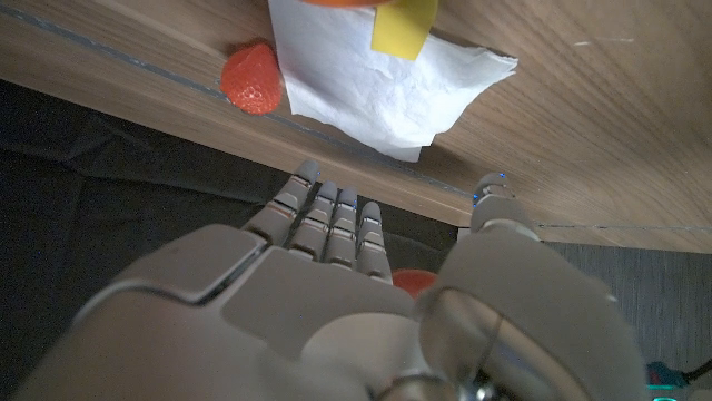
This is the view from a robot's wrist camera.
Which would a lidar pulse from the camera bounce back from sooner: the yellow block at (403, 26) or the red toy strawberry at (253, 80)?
the yellow block
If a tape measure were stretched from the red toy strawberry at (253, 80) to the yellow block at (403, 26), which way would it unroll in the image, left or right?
right
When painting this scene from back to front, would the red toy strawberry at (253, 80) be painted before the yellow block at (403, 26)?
yes
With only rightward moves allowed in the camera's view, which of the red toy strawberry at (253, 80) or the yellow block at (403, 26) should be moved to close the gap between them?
the red toy strawberry
